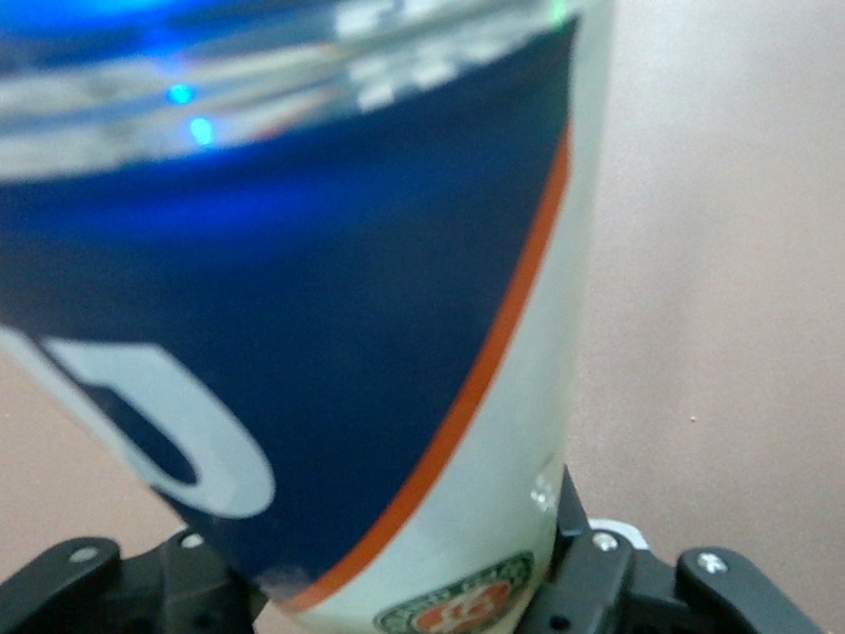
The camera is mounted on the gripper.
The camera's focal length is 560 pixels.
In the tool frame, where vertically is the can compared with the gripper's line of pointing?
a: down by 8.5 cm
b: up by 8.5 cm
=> b
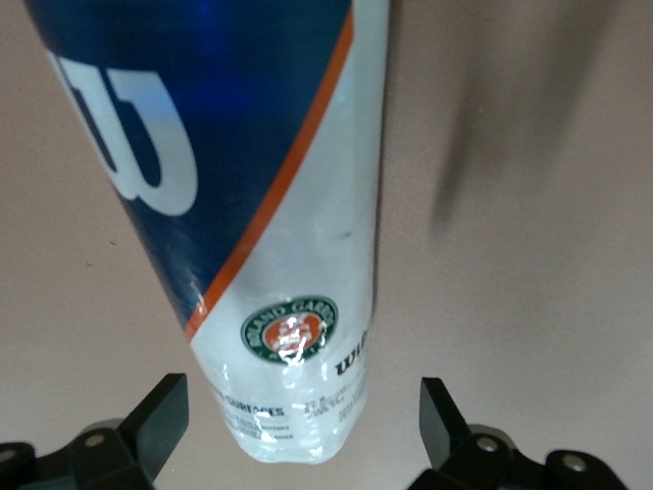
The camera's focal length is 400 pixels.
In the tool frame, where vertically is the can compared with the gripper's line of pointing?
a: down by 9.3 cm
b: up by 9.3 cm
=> b
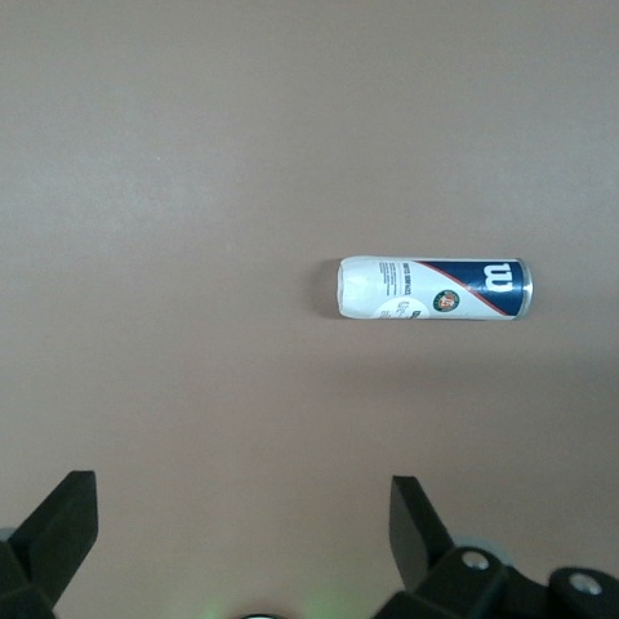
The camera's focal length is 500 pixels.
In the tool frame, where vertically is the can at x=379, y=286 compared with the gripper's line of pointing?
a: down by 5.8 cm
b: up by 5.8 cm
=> b
